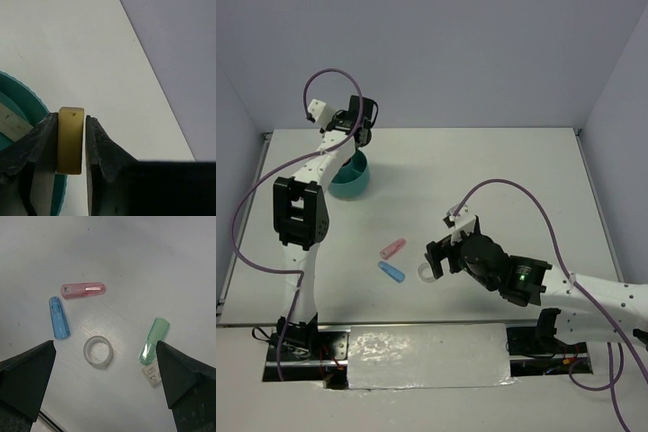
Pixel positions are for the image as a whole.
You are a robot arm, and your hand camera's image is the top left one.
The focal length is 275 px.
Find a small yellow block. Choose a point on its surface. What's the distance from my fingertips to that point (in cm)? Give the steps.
Where the fingertips would meet: at (70, 122), depth ≈ 14.9 cm
Small yellow block: at (70, 148), depth ≈ 13.7 cm
Ahead = object depth - fingertip depth = 13.7 - 14.9 = -1.2 cm
Right of the fingertips ≈ 0.1 cm
Down from the fingertips ≈ 1.2 cm
Distance = √(ahead² + right² + down²) = √((-1.2)² + 0.1² + 1.2²) = 1.7 cm
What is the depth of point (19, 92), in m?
0.202
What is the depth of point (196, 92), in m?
0.307
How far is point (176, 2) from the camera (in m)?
0.272
